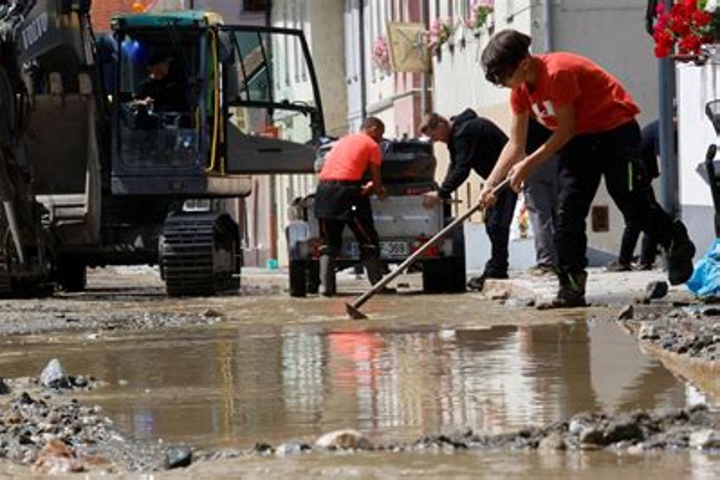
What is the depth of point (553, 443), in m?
7.180
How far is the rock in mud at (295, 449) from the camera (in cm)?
741.8
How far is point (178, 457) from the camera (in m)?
7.258
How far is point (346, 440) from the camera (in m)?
7.453
